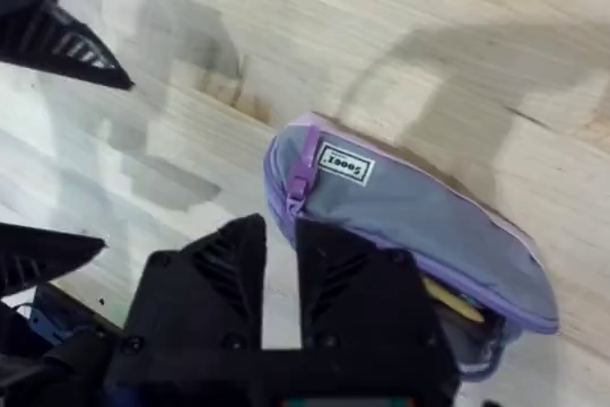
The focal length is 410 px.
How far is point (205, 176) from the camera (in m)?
0.390
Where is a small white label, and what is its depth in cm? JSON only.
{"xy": [338, 162], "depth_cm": 29.0}
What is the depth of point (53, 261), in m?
0.241
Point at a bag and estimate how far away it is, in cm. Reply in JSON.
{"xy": [341, 184], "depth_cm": 28.5}
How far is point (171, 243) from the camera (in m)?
0.422
